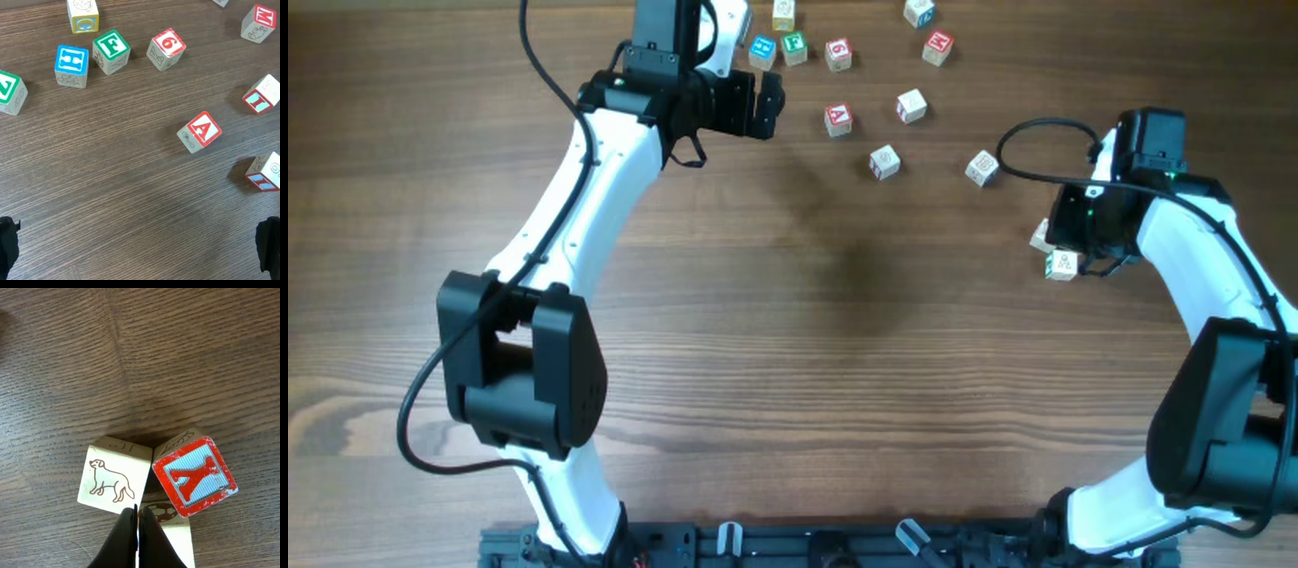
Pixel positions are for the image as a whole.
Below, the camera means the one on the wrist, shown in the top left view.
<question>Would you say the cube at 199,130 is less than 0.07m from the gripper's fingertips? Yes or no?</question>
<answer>No</answer>
